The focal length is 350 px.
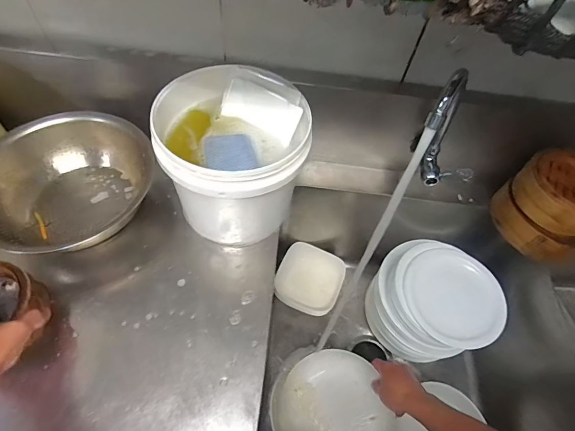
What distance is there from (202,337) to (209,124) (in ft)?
1.051

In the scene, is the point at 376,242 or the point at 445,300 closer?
the point at 376,242

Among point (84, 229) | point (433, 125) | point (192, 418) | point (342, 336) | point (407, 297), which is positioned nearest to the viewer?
point (433, 125)

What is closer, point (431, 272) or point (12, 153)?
point (12, 153)

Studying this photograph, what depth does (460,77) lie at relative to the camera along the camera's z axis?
39.2 cm

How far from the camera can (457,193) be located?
27.38 inches

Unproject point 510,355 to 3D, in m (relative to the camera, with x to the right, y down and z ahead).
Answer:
(0.487, 0.306, 0.766)

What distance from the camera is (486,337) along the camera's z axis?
0.624m

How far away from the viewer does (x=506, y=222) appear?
25.17 inches

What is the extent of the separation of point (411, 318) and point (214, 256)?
383 millimetres

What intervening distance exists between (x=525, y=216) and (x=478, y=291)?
0.166 metres

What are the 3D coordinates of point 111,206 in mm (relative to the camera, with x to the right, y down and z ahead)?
(-312, -16, 620)

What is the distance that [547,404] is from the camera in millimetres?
603

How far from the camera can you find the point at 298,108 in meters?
0.505

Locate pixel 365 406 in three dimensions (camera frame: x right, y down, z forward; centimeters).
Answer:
(15.5, 37.9, 69.3)

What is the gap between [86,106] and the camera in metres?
0.698

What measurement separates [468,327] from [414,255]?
6.17 inches

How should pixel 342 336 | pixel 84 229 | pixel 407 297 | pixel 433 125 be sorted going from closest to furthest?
pixel 433 125 → pixel 84 229 → pixel 407 297 → pixel 342 336

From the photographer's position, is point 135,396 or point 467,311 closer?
point 135,396

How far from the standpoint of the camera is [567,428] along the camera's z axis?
0.543 metres

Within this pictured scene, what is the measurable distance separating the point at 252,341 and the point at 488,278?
0.482 meters

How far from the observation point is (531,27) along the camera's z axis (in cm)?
20.2

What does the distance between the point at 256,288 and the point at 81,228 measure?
0.319 metres
